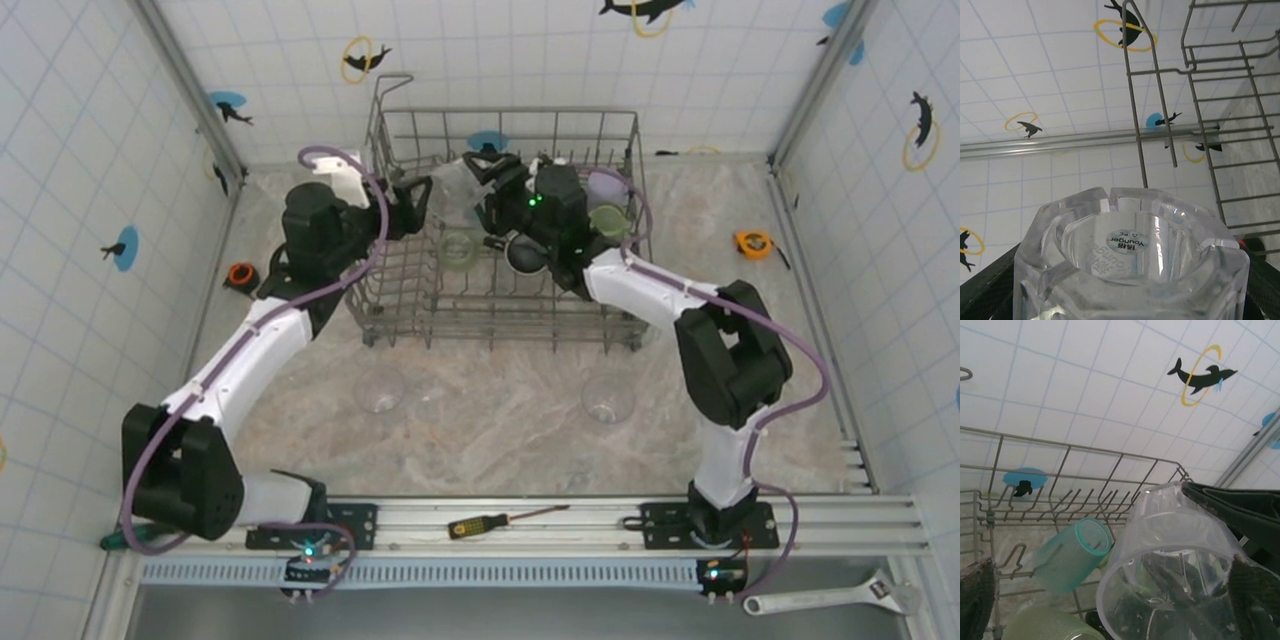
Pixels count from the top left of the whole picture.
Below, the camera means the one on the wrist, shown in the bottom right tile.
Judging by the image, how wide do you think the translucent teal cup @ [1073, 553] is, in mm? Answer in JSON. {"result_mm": 68}
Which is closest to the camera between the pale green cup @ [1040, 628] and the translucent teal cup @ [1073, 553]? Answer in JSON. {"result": "pale green cup"}
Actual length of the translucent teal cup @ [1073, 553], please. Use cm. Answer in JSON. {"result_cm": 11.8}
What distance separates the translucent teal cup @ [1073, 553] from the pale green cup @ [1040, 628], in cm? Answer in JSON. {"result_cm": 9.1}
